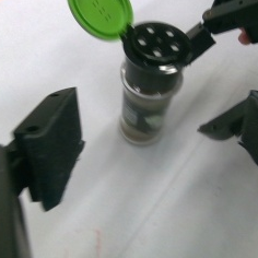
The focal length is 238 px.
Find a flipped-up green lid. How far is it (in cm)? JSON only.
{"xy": [100, 15], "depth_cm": 13.5}
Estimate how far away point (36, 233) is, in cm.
17.4
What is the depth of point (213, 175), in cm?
21.3
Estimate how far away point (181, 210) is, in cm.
19.5
